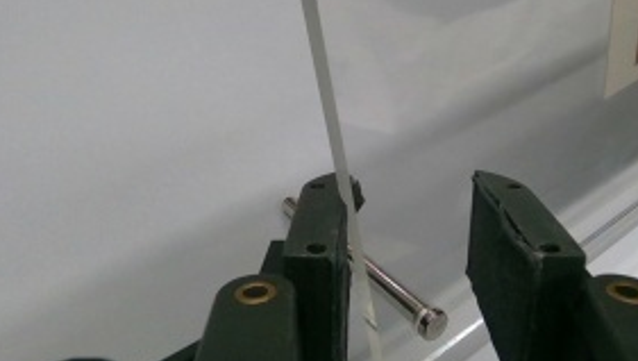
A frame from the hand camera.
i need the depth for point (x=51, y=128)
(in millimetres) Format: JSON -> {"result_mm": 180}
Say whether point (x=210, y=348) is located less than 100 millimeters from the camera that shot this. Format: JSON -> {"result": true}
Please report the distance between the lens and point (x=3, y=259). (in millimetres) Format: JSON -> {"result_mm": 150}
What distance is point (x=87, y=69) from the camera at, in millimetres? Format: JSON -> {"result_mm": 197}
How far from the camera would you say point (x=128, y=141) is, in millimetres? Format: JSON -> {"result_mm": 178}
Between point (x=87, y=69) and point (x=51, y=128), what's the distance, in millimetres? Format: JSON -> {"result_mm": 31}
